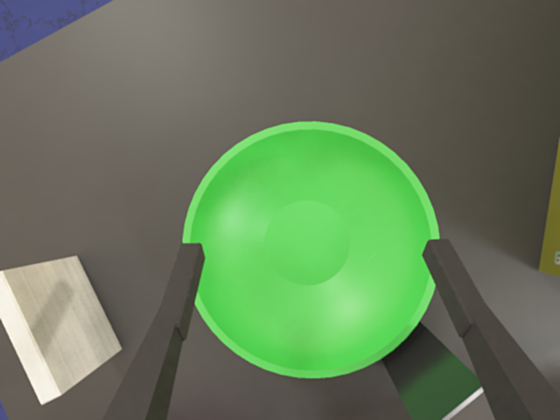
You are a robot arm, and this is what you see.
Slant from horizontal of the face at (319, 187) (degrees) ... 24
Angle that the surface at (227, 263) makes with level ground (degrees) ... 36
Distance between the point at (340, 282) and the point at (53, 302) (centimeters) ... 15
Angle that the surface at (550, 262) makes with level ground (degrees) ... 90
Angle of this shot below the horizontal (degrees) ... 85
